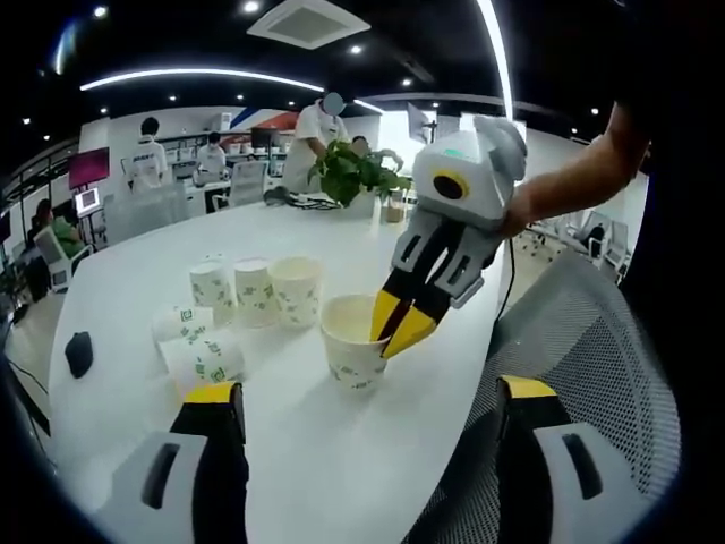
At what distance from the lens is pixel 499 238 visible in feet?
0.585

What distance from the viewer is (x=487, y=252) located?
6.91 inches

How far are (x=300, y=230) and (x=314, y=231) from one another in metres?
0.049

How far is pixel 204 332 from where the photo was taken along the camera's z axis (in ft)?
0.672

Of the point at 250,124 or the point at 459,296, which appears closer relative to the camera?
the point at 459,296

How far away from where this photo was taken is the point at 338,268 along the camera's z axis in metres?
0.507

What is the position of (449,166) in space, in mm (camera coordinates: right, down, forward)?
(54, -70, 143)

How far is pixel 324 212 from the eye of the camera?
997 mm

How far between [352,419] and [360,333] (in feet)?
0.291

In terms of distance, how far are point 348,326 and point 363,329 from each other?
1.6 centimetres

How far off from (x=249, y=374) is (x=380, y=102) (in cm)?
658.7

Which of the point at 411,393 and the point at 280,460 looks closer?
the point at 280,460

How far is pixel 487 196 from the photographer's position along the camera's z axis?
147mm

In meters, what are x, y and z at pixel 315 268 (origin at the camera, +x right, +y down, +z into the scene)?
(-0.069, -0.004, 0.310)

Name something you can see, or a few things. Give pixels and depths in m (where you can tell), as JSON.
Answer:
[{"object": "grey mesh chair", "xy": [594, 340]}, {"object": "potted plant", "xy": [357, 173], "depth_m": 0.798}, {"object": "white table", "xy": [340, 477]}, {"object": "black mouse", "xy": [77, 354]}]

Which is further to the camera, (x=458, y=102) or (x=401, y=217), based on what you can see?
(x=458, y=102)

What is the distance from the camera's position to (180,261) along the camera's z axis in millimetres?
481

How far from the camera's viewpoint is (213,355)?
7.41 inches
